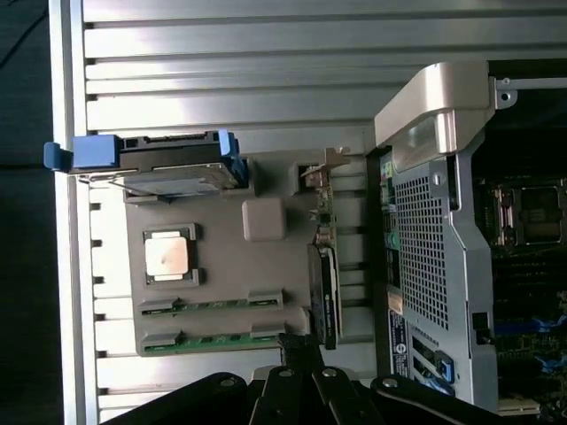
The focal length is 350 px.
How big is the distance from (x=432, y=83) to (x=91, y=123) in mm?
344

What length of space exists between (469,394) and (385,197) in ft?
0.62

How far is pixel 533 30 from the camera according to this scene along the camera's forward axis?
1.296 feet

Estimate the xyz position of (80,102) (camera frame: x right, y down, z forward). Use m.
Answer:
(-0.222, -0.126, 0.379)

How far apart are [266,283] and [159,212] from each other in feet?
0.45

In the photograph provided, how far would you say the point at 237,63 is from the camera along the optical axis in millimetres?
386

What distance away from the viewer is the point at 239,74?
386 millimetres

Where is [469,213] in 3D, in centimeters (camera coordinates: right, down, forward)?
(12.4, -0.2, 23.0)

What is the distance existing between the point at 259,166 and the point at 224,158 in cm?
14.9

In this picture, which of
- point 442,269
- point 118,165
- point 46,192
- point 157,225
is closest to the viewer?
point 118,165

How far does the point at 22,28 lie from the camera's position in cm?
125.1

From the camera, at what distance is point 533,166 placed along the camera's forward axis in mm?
369

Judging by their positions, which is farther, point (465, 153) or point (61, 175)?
point (61, 175)

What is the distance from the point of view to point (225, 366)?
37.4 centimetres

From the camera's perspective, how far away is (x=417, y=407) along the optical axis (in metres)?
0.09

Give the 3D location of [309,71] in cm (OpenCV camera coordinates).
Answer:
(3.0, -16.2, 38.8)

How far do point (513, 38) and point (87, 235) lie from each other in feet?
1.73

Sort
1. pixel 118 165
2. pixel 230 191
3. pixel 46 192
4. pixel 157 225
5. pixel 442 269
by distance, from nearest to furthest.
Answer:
pixel 118 165
pixel 442 269
pixel 230 191
pixel 157 225
pixel 46 192

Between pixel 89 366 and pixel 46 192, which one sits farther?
pixel 46 192

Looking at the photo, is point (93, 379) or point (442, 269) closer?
point (442, 269)

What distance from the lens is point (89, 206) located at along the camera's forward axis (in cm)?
37.6

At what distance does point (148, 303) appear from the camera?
357 mm

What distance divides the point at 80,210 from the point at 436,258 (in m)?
0.36
